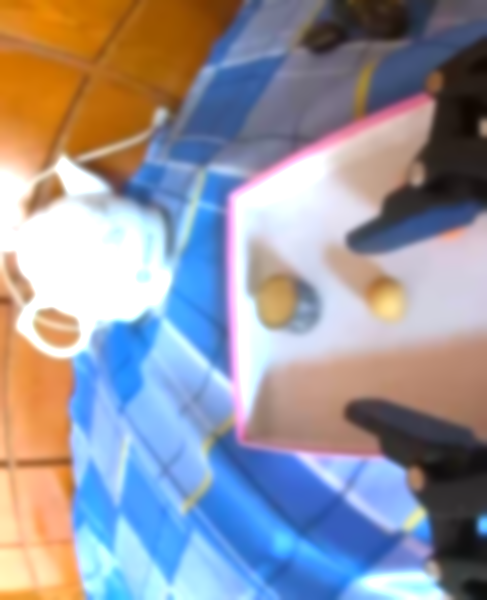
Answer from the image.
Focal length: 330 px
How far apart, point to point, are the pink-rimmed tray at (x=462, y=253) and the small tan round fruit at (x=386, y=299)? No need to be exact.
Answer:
Around 5 centimeters.
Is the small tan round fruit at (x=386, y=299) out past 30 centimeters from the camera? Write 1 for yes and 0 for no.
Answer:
0
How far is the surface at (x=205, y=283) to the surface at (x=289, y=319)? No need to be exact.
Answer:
Around 13 centimeters.
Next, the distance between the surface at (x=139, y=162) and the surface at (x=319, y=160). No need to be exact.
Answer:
Around 39 centimeters.
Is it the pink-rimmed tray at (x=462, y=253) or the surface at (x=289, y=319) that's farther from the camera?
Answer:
The surface at (x=289, y=319).
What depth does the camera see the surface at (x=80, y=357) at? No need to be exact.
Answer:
Around 55 centimeters.
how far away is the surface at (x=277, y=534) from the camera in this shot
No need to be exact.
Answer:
Around 18 centimeters.
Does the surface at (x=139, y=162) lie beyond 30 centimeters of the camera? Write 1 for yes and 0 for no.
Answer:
1
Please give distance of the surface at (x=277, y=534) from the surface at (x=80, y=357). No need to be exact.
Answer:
Around 50 centimeters.
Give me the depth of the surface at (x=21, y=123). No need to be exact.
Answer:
Around 35 centimeters.
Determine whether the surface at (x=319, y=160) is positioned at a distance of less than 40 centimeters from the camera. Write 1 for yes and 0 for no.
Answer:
1
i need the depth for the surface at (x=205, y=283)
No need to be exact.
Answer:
Around 31 centimeters.
